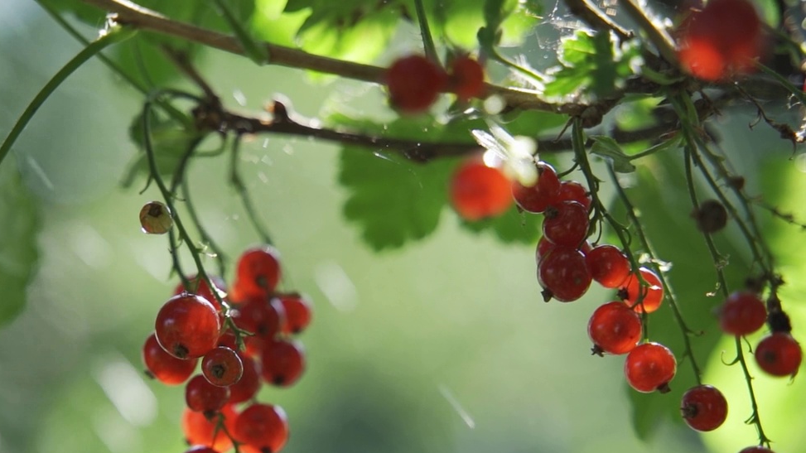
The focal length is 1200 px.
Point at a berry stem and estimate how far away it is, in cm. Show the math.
Position in the image: (725, 291)
Endpoints: (687, 144), (764, 444)
Apparent span = sqrt((764 - 687)^2 + (444 - 144)^2) = 310 px
Actual span ≈ 4.6 cm
Distance from the camera = focal length * actual span / apparent span = 1200 * 4.6 / 310 = 17.8 cm
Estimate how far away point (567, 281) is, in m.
0.172
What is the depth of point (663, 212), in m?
0.260
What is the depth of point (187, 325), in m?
0.184
